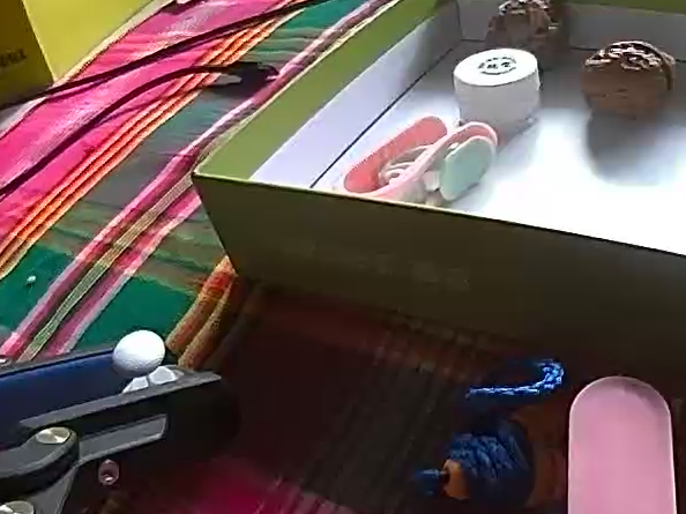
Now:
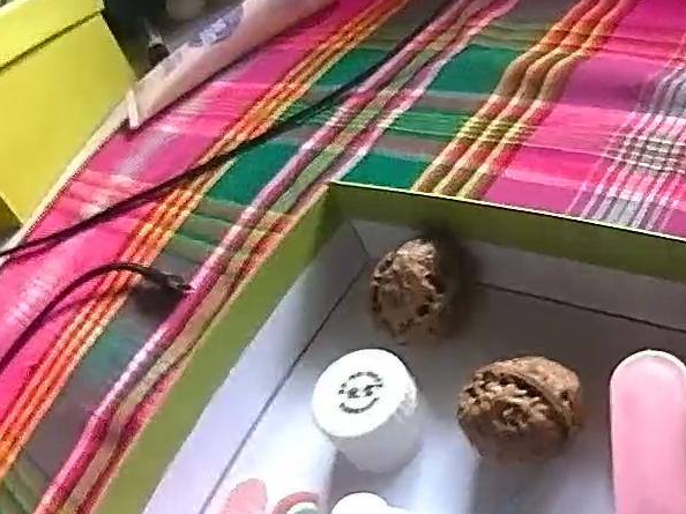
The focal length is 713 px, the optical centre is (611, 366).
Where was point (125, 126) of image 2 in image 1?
[170, 5]
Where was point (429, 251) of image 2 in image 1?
out of view
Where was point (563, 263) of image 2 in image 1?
[644, 14]
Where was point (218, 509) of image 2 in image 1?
[339, 174]
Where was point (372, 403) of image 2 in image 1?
[509, 70]
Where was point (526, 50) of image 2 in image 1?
out of view
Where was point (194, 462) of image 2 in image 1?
[329, 125]
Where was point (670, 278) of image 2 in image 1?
out of view
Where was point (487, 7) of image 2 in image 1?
out of view
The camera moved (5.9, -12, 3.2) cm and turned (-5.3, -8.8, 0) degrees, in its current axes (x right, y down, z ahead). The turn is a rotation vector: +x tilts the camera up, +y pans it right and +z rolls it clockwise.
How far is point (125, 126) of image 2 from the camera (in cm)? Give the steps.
In image 1: (170, 5)
Lens distortion: too large to triangulate
Depth ~ 33.6 cm
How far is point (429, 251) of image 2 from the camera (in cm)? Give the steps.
In image 1: out of view, so can't triangulate
Depth ~ 18.2 cm
